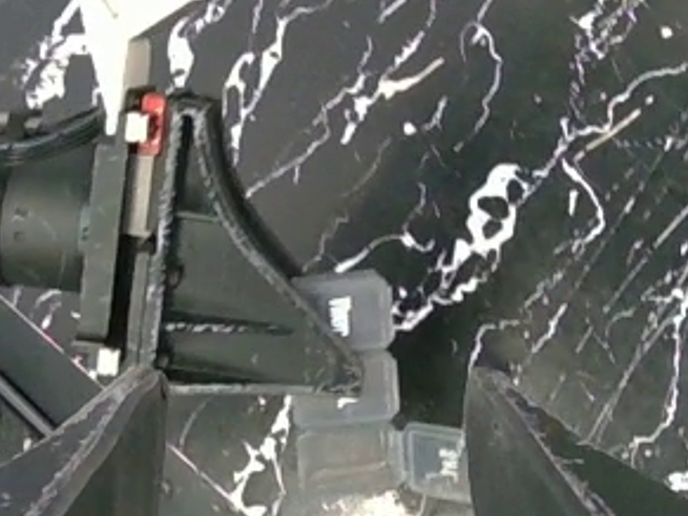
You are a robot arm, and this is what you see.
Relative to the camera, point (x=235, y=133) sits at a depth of 50cm.
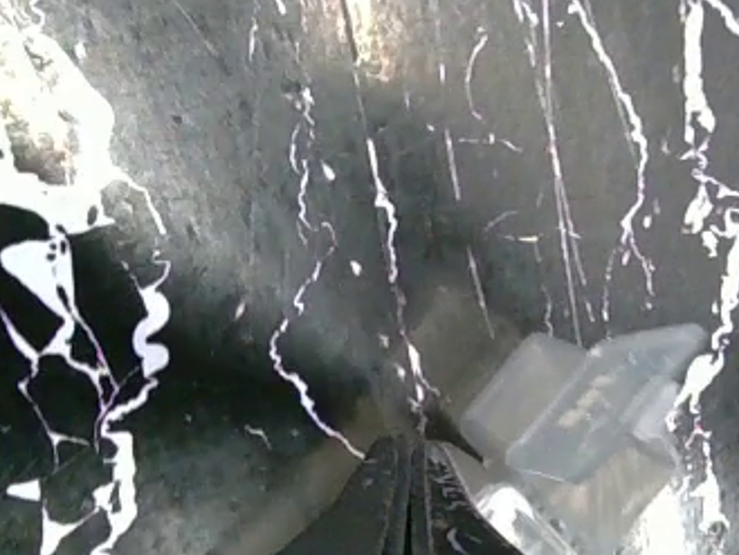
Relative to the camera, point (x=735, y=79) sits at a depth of 18cm.
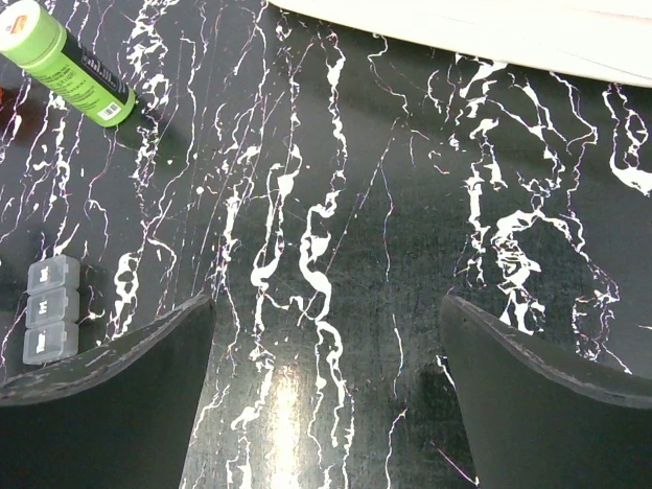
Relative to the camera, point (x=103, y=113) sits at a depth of 39cm.
